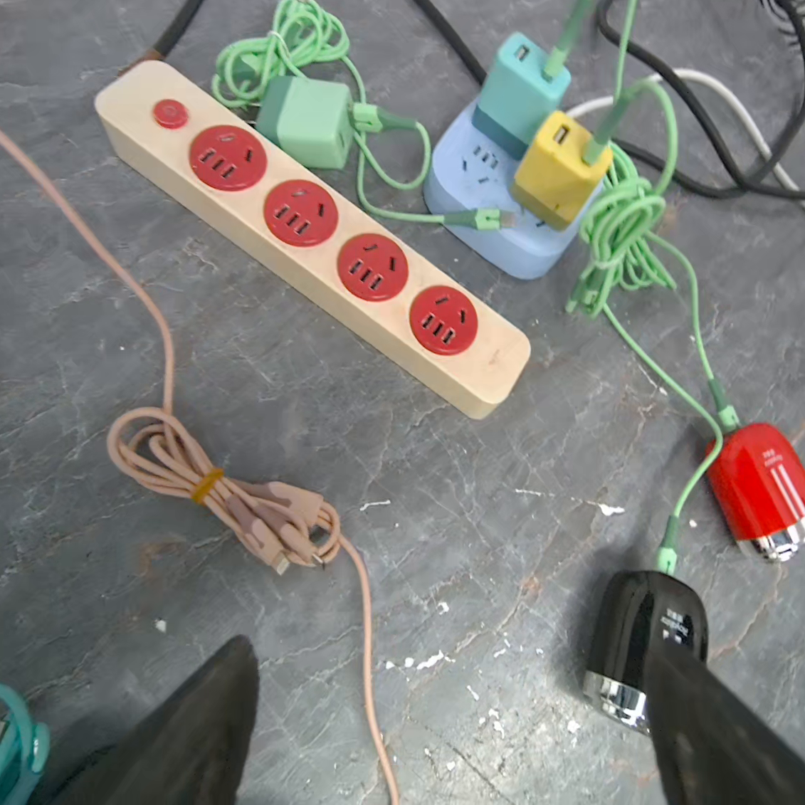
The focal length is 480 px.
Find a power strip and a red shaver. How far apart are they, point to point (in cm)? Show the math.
Power strip: at (176, 136), depth ≈ 24.1 cm
Red shaver: at (760, 482), depth ≈ 27.2 cm
Gap across the image ≈ 35.8 cm
Depth gap = 27.2 − 24.1 = 3.1 cm
Straight-line distance = √(gap across the image² + depth gap²) = √(35.8² + 3.1²) = 35.9 cm
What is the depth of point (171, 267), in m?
0.250
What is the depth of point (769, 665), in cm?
27.3
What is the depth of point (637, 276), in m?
0.323
